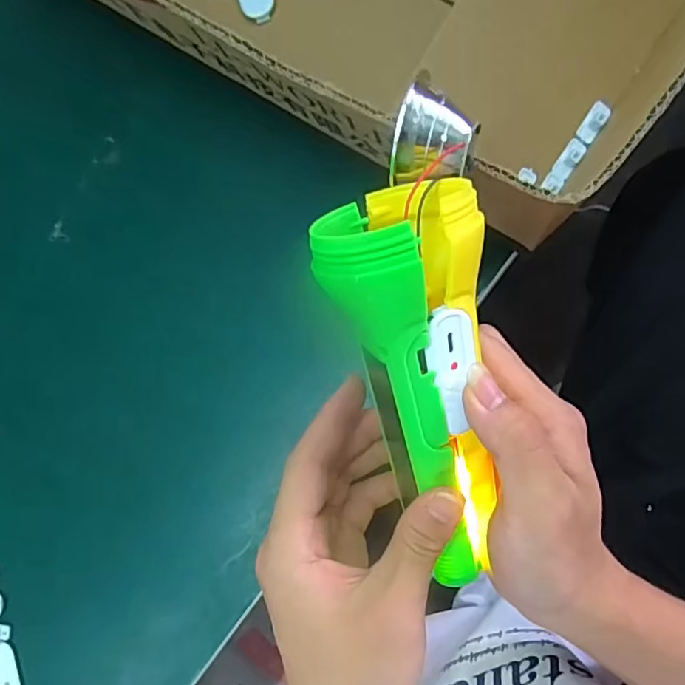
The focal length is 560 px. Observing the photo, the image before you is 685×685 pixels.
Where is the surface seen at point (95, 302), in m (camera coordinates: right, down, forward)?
(-0.170, -0.023, 0.400)

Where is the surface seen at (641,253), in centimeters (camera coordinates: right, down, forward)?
(22.1, -6.1, 41.5)

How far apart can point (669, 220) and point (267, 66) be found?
0.994 feet

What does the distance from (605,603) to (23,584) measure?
1.203ft

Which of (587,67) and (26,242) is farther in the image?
(26,242)

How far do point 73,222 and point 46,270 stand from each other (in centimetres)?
3.7

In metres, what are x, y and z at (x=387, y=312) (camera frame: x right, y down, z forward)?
(0.015, -0.008, 0.181)

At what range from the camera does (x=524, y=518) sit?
0.609 ft

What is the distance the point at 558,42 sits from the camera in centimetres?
31.2

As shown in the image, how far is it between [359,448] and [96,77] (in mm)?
306

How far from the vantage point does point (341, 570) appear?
205mm

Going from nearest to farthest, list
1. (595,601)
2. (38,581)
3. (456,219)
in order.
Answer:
(456,219) < (595,601) < (38,581)

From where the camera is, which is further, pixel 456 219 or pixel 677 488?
pixel 677 488

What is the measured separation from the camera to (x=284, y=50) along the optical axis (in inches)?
14.12

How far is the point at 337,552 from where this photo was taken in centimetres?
23.9

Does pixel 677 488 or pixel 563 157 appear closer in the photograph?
pixel 563 157

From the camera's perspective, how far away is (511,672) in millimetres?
252

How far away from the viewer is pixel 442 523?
7.90 inches

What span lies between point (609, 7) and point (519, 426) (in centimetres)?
24.8

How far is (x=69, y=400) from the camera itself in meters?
0.398

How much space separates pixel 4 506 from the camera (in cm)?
37.6

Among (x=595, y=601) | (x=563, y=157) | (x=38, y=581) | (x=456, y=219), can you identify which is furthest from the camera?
(x=38, y=581)

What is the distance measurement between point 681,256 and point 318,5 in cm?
28.9
